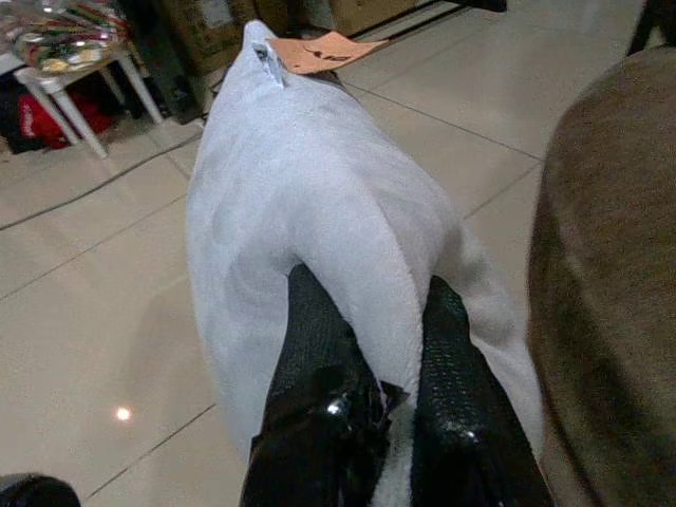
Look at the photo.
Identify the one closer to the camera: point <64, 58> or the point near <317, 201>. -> the point near <317, 201>
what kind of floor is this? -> shiny, pale tiles
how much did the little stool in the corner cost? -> can't tell from a photo
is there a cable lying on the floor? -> yes, a thin cable runs across the floor on the left.
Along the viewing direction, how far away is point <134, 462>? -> 65.6cm
